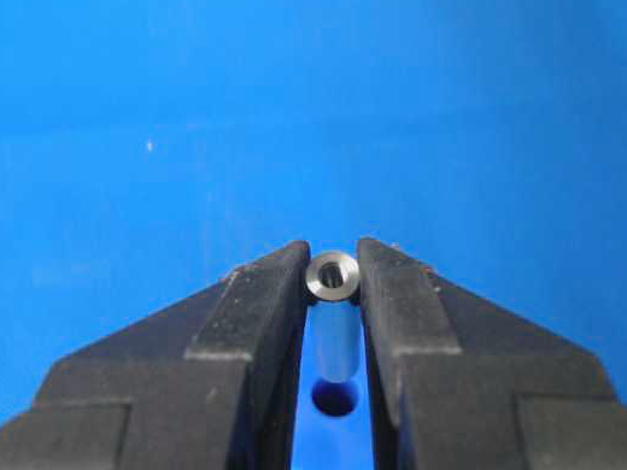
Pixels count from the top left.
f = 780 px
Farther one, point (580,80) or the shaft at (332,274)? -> Point (580,80).
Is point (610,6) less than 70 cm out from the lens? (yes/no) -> Yes.
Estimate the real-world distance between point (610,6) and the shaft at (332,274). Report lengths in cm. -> 28.7 cm.
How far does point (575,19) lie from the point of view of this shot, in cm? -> 36.9 cm.
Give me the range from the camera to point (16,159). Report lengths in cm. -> 30.9 cm.
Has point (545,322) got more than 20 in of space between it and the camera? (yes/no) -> No.
